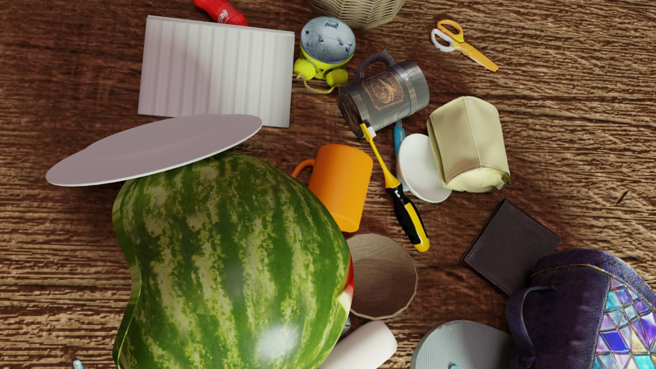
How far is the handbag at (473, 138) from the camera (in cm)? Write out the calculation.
Opposite edges: (459, 96), (481, 192)
Real span across the view ≈ 14.0 cm
Span in pixels = √((481 - 459)² + (192 - 96)²) = 98 px
Focal length ≈ 470 px
Depth = focal length × real span / span in pixels = 470 × 14.0 / 98 = 67.1 cm
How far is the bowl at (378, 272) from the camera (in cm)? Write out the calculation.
Opposite edges: (378, 234), (378, 320)
Real span across the view ≈ 11.2 cm
Span in pixels = 320 - 234 = 86 px
Depth = focal length × real span / span in pixels = 470 × 11.2 / 86 = 61.2 cm
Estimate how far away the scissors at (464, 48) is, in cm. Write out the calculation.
Opposite edges: (441, 20), (492, 71)
Real span across the view ≈ 12.0 cm
Span in pixels = √((492 - 441)² + (71 - 20)²) = 72 px
Depth = focal length × real span / span in pixels = 470 × 12.0 / 72 = 78.3 cm
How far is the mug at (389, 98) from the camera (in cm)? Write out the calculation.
Opposite edges: (341, 113), (420, 69)
Real span across the view ≈ 13.1 cm
Span in pixels = √((420 - 341)² + (113 - 69)²) = 90 px
Depth = focal length × real span / span in pixels = 470 × 13.1 / 90 = 68.4 cm
